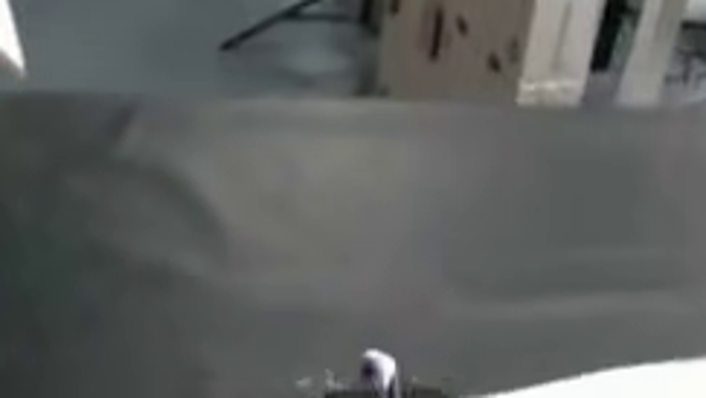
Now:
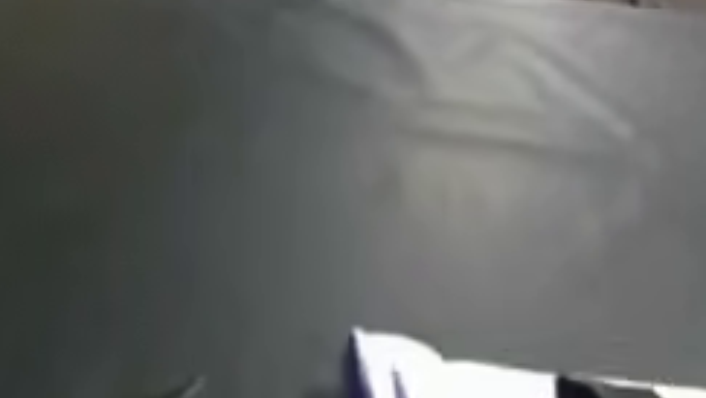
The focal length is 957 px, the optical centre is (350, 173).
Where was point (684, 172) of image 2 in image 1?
[482, 309]
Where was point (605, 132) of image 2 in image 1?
[405, 272]
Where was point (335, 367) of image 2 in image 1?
out of view
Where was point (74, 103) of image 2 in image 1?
out of view
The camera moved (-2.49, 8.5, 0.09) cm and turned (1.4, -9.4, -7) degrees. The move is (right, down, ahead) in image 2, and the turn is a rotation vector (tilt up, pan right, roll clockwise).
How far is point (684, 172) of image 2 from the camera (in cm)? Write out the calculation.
In image 1: (482, 309)
Lens distortion: small
Corrected for the turn = (482, 309) rotated by (-1.4, 9.4, 7) degrees = (628, 364)
Parallax in y = 364 − 172 = 192 px
Pixels from centre = 364 − 173 = 191 px
Depth = (focal length × move down − pixels from centre × move ahead) / parallax = (957 × 8.5 − 191 × 0.09) / 192 = (8134.5 − 17.19) / 192 = 8117.31 / 192 = 42.3 cm
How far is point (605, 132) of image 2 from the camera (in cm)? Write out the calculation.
In image 1: (405, 272)
Lens distortion: small
Corrected for the turn = (405, 272) rotated by (-1.4, 9.4, 7) degrees = (551, 314)
Parallax in y = 314 − 132 = 182 px
Pixels from centre = 314 − 173 = 141 px
Depth = (focal length × move down − pixels from centre × move ahead) / parallax = (957 × 8.5 − 141 × 0.09) / 182 = (8134.5 − 12.69) / 182 = 8121.81 / 182 = 44.6 cm
